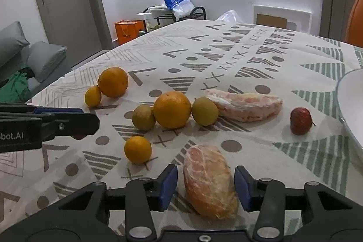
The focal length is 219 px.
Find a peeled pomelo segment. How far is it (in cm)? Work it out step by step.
Pixel: (210, 182)
Opposite edges: (185, 188), (231, 177)
Apparent size = √((231 - 185)² + (188 - 177)²) = 47 px
Actual size ≈ 2.9 cm
Depth = focal length · actual size / apparent size = 219 · 2.9 / 47 = 13.5 cm
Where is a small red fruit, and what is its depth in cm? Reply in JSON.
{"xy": [300, 121], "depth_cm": 18.8}
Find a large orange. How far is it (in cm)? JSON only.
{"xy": [172, 109], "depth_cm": 20.4}
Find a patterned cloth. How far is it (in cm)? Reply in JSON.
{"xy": [242, 53], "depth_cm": 34.4}
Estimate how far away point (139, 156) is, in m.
0.179
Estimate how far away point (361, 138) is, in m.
0.171
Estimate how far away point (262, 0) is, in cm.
148.5
